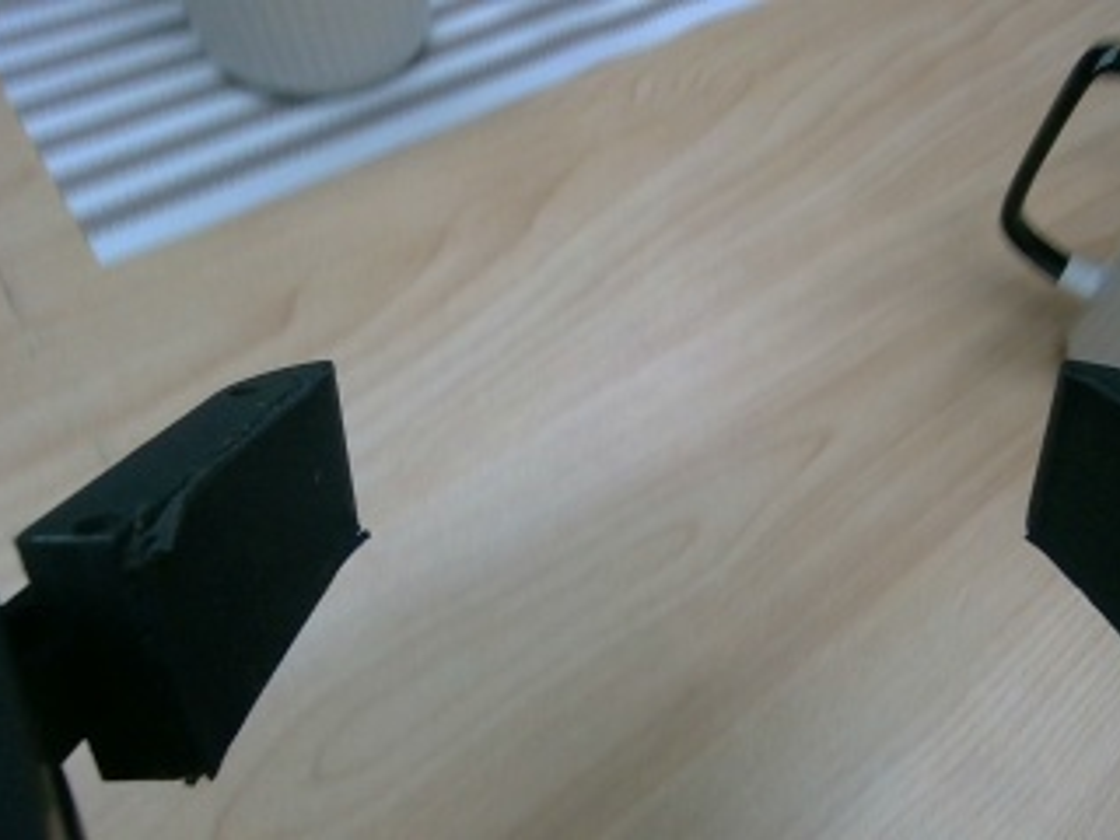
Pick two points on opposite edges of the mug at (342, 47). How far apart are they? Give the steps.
Real size ~ 7.6 cm
Endpoints: (204, 47), (418, 47)
Apparent size = 418 - 204 = 214 px
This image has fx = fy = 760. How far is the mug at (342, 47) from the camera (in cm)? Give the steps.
Distance = focal length * real size / apparent size = 760 * 7.6 / 214 = 27.0 cm
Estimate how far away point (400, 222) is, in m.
0.254
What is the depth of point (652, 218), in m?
0.264
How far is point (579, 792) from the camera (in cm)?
16.8
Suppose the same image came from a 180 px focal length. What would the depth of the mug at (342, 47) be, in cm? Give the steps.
Distance = focal length * real size / apparent size = 180 * 7.6 / 214 = 6.4 cm
